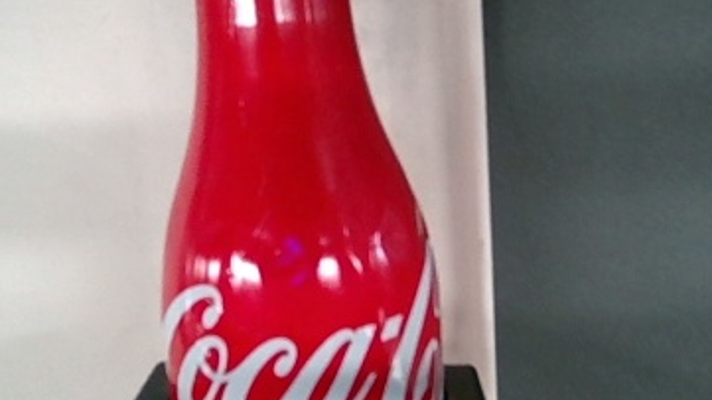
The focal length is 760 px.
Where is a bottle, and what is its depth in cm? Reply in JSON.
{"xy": [298, 302], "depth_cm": 11.4}
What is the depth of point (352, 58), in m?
0.128
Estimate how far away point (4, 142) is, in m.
0.214
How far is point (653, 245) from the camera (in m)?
0.205
